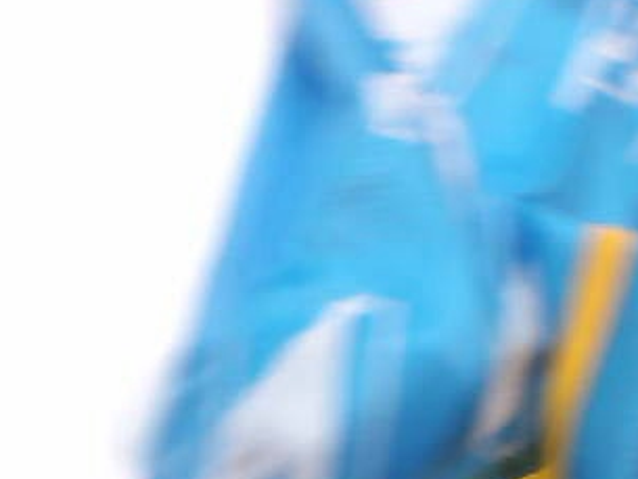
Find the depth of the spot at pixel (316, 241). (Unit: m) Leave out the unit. 0.250
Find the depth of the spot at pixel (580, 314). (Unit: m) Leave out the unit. 0.235
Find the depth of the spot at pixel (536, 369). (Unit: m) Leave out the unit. 0.230
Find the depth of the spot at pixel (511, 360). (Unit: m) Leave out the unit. 0.227
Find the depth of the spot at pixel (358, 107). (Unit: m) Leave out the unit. 0.279
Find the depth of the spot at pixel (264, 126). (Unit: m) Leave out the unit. 0.274
